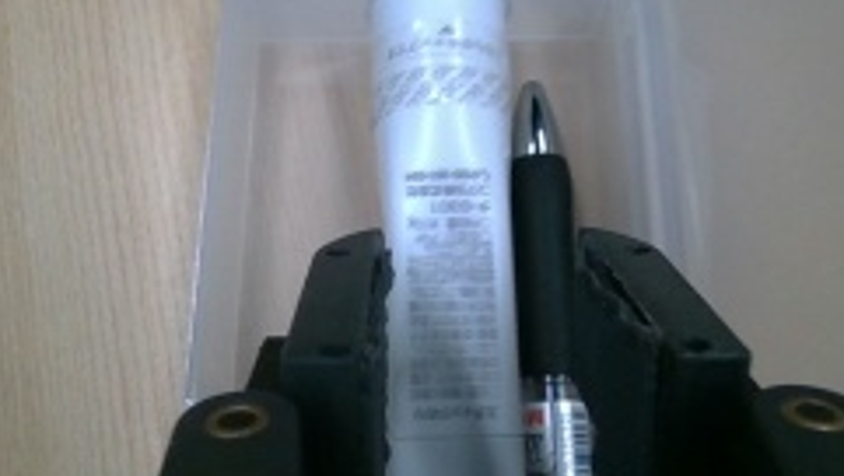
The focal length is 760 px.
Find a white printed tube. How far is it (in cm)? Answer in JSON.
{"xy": [439, 1], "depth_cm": 12.4}
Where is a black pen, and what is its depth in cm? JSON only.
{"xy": [558, 425], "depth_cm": 9.5}
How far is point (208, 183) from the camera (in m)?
0.145
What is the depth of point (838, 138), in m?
0.145
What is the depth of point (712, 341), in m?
0.073
